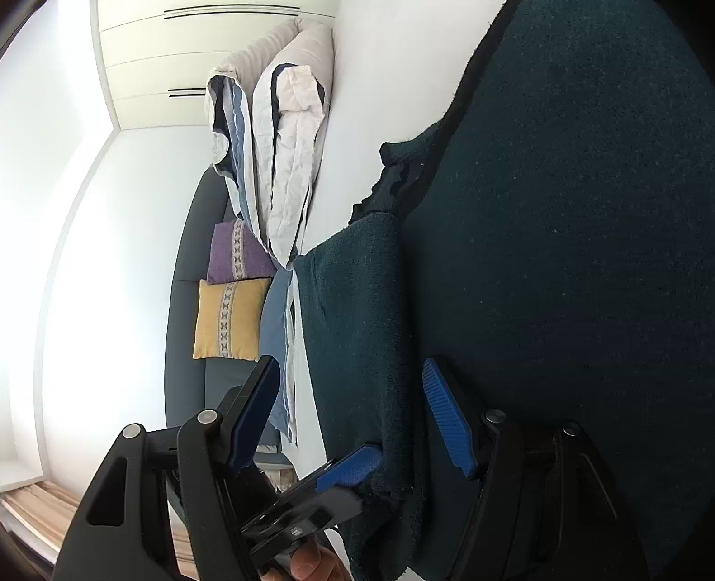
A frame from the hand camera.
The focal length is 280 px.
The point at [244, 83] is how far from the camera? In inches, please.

Maybe 18.1 inches.

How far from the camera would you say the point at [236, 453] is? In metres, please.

The camera is 0.060 metres from the point at [236, 453].

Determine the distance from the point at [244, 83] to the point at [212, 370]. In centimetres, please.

137.0 centimetres or so.

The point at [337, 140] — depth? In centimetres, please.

Close to 46.0 centimetres.

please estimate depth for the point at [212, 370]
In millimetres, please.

Looks like 1332 millimetres.

